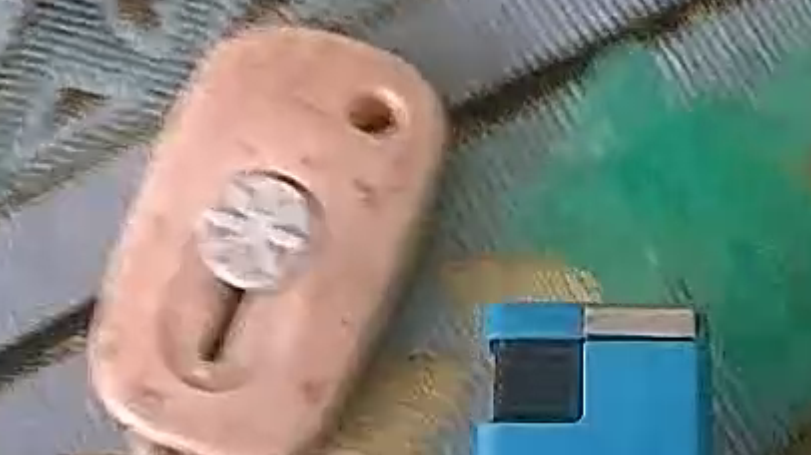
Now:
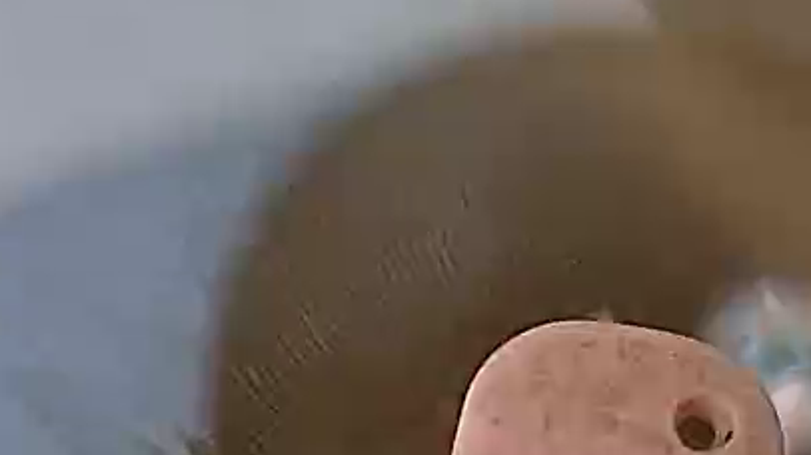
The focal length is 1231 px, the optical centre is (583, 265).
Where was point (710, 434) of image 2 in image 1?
moved
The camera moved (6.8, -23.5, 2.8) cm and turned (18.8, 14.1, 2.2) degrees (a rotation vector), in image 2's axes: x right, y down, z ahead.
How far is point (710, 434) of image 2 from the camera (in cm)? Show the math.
Same point in image 1: it moved, so can't triangulate
Estimated depth ≈ 12.7 cm
